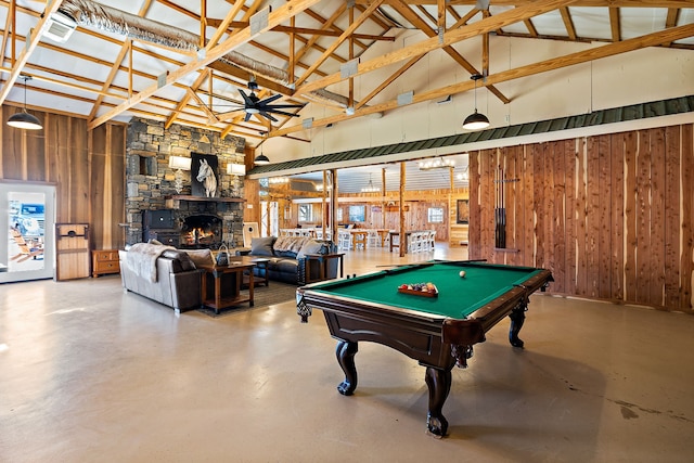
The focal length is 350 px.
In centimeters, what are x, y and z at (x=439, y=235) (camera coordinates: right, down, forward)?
(481, 23, 1798)

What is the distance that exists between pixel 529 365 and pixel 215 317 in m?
3.84

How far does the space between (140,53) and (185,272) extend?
15.8ft

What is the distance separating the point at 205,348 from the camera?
3.65 meters

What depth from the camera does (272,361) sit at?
3328 mm

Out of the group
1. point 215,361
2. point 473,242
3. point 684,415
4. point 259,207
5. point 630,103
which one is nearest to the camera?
point 684,415

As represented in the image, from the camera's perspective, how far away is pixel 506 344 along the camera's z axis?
3783mm

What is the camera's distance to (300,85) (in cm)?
619

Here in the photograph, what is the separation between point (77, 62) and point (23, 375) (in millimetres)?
6425

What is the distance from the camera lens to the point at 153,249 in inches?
213

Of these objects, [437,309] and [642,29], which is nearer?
[437,309]

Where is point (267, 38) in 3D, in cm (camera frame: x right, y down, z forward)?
(-167, -403, 724)

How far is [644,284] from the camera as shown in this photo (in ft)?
17.7

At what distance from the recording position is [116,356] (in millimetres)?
3441

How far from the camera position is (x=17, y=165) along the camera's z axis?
7.44 meters

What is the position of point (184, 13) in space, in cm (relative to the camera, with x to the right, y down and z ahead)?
(-283, -380, 605)

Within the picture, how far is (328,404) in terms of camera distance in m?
2.55

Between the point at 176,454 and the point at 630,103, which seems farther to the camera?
the point at 630,103

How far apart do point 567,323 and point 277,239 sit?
582 centimetres

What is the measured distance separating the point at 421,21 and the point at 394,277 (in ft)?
14.3

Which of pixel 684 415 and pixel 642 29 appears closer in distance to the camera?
pixel 684 415

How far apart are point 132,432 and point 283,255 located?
5.61 m

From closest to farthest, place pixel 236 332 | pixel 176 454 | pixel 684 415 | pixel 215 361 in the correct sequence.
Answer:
1. pixel 176 454
2. pixel 684 415
3. pixel 215 361
4. pixel 236 332
